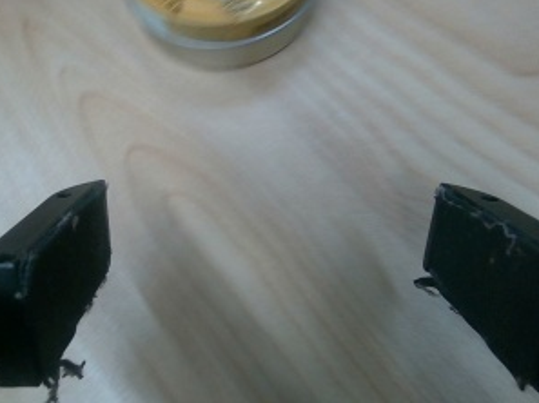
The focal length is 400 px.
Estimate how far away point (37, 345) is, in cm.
6.4
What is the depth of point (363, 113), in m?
0.133
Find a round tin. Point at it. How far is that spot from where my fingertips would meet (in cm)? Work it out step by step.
Where the fingertips would meet: pixel (259, 207), depth: about 11.2 cm
Round tin: pixel (224, 15), depth: about 12.1 cm
Forward = object depth - fingertip depth = 12.1 - 11.2 = 0.9 cm
Right of the fingertips: about -1.0 cm
Down from the fingertips: about -5.9 cm
Straight-line distance = sqrt(forward^2 + right^2 + down^2) = sqrt(0.9^2 + (-1.0)^2 + (-5.9)^2) = 6.1 cm
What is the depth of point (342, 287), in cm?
11.4
